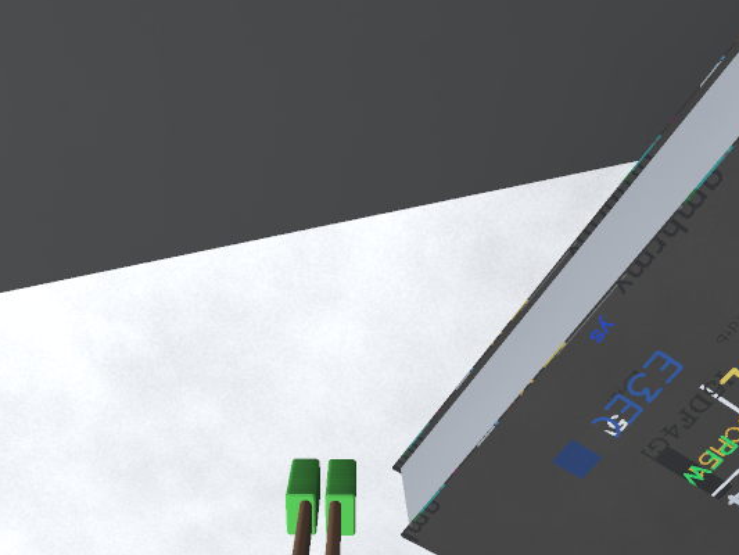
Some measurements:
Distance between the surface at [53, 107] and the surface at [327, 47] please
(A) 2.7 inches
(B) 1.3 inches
(A) 2.7 inches

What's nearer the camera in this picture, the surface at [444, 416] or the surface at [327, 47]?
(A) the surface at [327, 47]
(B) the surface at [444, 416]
(A) the surface at [327, 47]

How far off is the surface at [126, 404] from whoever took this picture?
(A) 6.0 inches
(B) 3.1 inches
(A) 6.0 inches

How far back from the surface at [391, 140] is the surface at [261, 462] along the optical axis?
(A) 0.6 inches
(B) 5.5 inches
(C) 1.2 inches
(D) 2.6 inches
(C) 1.2 inches

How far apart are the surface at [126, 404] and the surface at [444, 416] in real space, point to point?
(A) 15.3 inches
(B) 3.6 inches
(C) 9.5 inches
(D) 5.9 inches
(B) 3.6 inches

